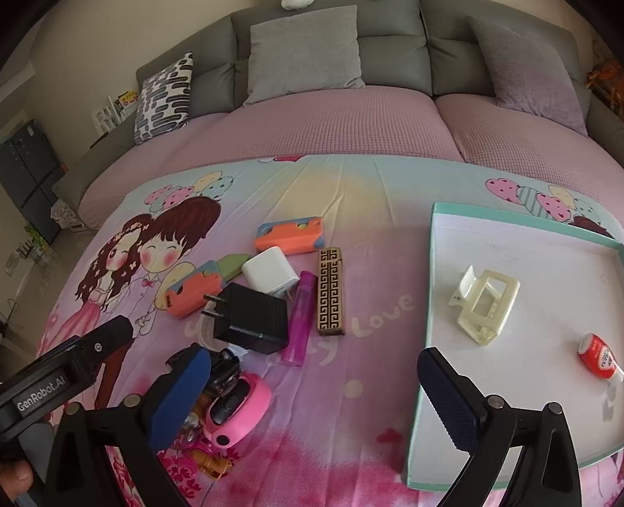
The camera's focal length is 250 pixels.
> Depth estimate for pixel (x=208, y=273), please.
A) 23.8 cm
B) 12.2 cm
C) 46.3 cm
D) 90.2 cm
A
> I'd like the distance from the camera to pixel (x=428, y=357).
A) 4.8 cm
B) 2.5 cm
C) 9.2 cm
C
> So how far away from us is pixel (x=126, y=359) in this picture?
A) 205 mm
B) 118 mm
A
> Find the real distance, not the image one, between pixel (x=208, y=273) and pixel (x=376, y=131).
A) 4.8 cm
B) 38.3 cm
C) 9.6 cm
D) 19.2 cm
B
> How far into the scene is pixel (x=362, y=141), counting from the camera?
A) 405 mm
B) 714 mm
A
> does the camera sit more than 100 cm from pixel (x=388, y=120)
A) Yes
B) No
B
